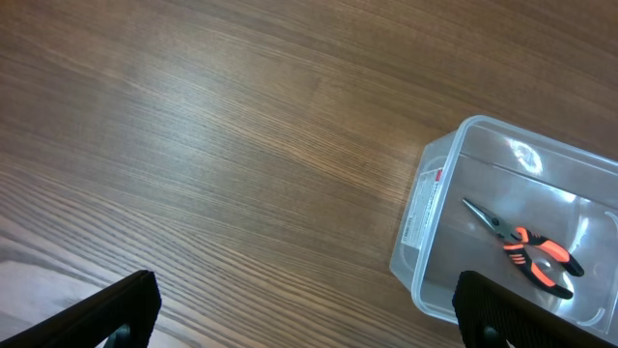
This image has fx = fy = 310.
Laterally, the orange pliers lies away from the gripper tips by 9.6 inches right.
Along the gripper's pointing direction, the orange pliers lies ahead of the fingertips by 9.0 inches.
